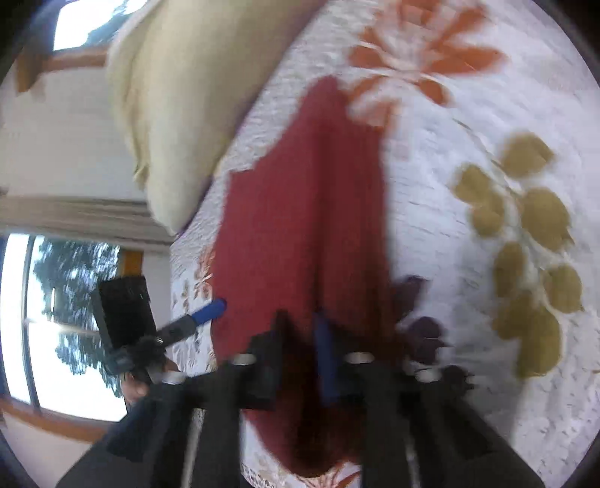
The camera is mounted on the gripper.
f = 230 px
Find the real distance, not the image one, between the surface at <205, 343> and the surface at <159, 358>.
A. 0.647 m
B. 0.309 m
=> B. 0.309 m
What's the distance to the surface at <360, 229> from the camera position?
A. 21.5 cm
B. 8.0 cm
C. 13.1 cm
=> C. 13.1 cm
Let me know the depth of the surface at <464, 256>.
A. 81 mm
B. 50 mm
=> A. 81 mm
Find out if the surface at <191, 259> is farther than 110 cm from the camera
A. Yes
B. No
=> B. No
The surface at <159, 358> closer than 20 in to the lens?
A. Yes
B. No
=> A. Yes
